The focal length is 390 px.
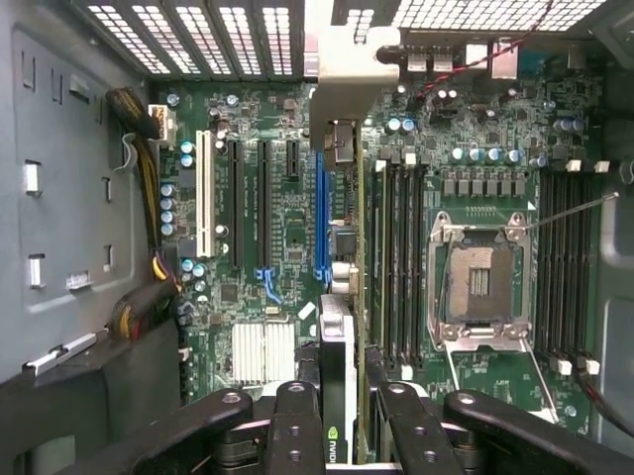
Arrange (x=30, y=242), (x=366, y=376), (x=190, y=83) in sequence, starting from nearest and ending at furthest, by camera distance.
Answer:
1. (x=366, y=376)
2. (x=30, y=242)
3. (x=190, y=83)

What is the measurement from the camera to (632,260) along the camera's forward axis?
264mm

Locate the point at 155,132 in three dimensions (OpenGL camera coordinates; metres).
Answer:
(-0.093, 0.064, -0.224)

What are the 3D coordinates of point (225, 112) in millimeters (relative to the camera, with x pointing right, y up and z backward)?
(-64, 92, -275)

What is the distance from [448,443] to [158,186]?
0.25 meters

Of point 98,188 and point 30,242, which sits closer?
point 30,242

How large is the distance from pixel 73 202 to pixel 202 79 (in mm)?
133

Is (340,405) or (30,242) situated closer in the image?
(340,405)

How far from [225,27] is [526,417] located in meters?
0.21

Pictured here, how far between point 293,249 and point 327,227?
2.9cm

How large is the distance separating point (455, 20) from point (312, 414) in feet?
0.78

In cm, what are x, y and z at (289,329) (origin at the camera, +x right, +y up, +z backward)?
(-1.9, -6.2, -28.0)

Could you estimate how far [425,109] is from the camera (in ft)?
0.91

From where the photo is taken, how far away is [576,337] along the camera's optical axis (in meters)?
0.29

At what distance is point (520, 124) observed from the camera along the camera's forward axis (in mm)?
282

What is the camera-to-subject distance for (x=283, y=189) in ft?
0.91

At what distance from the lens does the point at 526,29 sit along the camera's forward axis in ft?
0.79

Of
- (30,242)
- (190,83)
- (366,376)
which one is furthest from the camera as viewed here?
(190,83)

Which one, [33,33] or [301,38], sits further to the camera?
[301,38]

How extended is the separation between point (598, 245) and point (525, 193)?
0.229 ft

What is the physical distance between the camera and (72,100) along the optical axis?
0.607ft

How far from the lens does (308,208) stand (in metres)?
0.28

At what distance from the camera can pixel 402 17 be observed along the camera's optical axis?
22.7 centimetres
